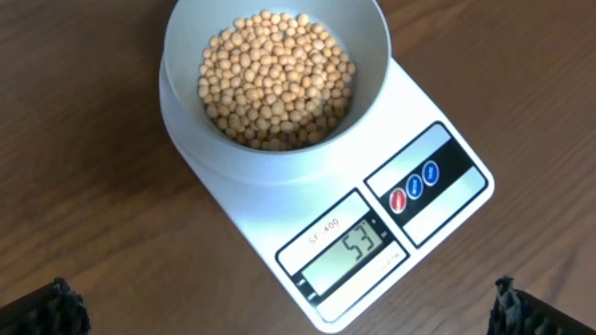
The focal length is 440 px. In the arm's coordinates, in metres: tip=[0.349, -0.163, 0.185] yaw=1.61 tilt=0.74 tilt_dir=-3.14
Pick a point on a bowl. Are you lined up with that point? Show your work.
Bowl: at (275, 12)
Where the gripper would land if lowered vertically: (279, 295)
Gap right in the image: about -0.005 m
Gap up in the image: about 0.172 m
Image right, in the arm's axes = (cos(yaw), sin(yaw)) = (cos(1.61), sin(1.61)) = (-0.039, 0.999)
Image up, in the arm's axes = (-sin(yaw), cos(yaw)) = (-0.999, -0.039)
Move = gap right * image right + gap up * image up = -0.005 * (-0.039, 0.999) + 0.172 * (-0.999, -0.039) = (-0.172, -0.012) m
Target = tip + move = (0.349, -0.163) + (-0.172, -0.012) = (0.177, -0.175) m
Distance to move = sqrt((-0.172)^2 + (-0.012)^2) = 0.172 m
Lined up (within 0.02 m)? 0.172 >= 0.02, so no
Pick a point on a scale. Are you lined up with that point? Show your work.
Scale: at (421, 234)
Where the gripper would land if lowered vertically: (279, 295)
Gap right in the image: about 0.090 m
Gap up in the image: about 0.038 m
Image right, in the arm's axes = (cos(yaw), sin(yaw)) = (cos(1.61), sin(1.61)) = (-0.039, 0.999)
Image up, in the arm's axes = (-sin(yaw), cos(yaw)) = (-0.999, -0.039)
Move = gap right * image right + gap up * image up = 0.090 * (-0.039, 0.999) + 0.038 * (-0.999, -0.039) = (-0.041, 0.088) m
Target = tip + move = (0.349, -0.163) + (-0.041, 0.088) = (0.308, -0.075) m
Distance to move = sqrt((-0.041)^2 + 0.088^2) = 0.097 m
Lined up (within 0.02 m)? 0.097 >= 0.02, so no
